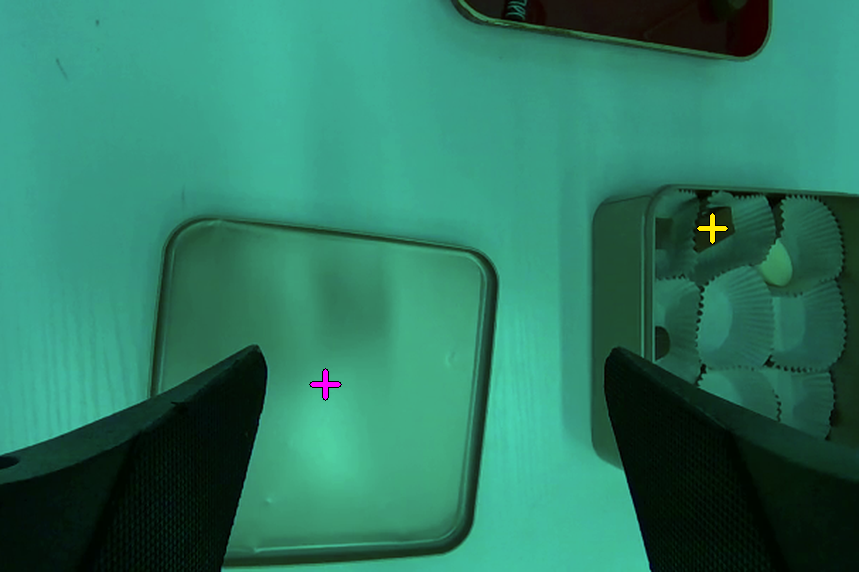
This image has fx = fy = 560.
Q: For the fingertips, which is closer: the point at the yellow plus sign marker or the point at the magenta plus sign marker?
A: Relative to the fingertips, the closer of the point at the yellow plus sign marker and the point at the magenta plus sign marker is the point at the magenta plus sign marker.
